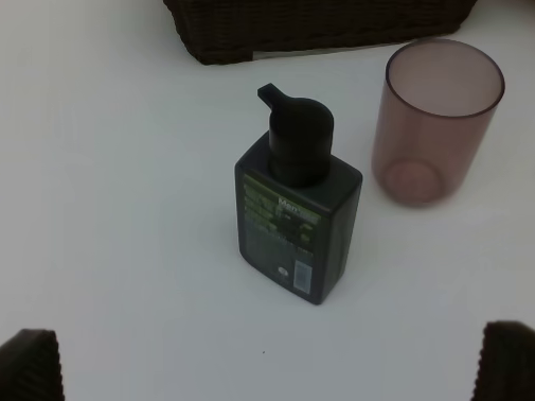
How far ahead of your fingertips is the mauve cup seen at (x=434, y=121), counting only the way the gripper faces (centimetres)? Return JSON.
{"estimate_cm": 24.6}

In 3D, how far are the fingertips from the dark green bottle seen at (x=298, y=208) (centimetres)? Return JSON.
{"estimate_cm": 20.6}

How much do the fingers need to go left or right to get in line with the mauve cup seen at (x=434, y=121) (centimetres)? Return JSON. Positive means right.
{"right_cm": 10.2}

